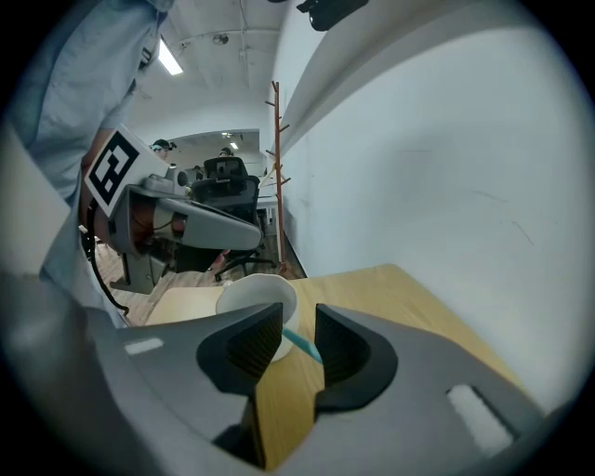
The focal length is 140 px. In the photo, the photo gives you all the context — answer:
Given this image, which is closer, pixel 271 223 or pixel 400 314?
pixel 400 314

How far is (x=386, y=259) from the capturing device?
401 millimetres

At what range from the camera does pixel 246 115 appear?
8.294 feet

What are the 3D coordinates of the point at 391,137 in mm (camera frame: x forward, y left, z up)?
(303, -261, 276)

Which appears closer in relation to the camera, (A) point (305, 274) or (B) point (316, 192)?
(B) point (316, 192)

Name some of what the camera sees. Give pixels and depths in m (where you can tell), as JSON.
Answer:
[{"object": "cup", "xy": [257, 296], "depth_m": 0.198}, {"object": "straw", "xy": [300, 344]}, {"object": "reddish coat stand", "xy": [278, 167], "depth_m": 0.966}]

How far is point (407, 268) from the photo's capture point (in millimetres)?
323

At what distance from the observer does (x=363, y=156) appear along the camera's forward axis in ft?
1.413

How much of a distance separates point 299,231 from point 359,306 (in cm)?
120.2

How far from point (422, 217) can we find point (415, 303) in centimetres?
19.9

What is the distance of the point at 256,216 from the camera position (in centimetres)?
120.4

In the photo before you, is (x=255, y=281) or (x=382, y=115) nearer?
(x=255, y=281)

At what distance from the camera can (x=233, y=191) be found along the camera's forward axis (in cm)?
98.5

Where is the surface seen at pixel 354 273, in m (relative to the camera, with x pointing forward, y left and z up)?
(0.338, -0.143, -0.098)

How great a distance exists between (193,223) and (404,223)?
0.435 m

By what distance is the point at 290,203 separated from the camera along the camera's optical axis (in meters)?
1.721

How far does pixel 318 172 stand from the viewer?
32.62 inches

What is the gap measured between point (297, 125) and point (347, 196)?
3.354 feet
